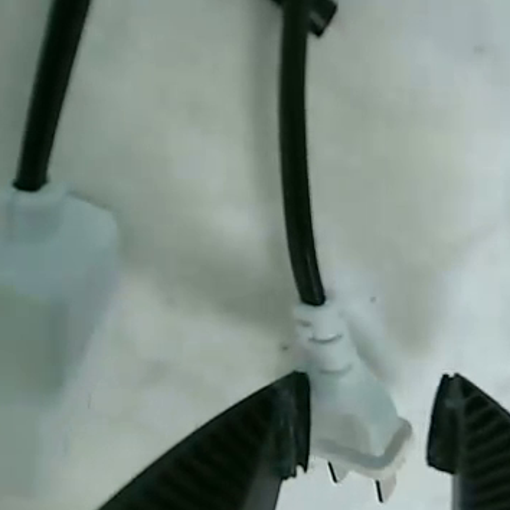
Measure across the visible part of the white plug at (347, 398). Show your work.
Actual size ≈ 1.6 cm
Endpoints: (311, 422), (378, 380)
Apparent size = sqrt((378 - 311)^2 + (422 - 380)^2) = 79 px
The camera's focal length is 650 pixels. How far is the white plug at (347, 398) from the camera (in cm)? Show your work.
Depth = focal length * actual size / apparent size = 650 * 1.6 / 79 = 13.2 cm
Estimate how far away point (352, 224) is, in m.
0.114
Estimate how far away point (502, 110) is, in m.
0.098
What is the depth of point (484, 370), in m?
0.134
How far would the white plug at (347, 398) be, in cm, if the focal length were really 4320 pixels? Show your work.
Depth = focal length * actual size / apparent size = 4320 * 1.6 / 79 = 87.5 cm
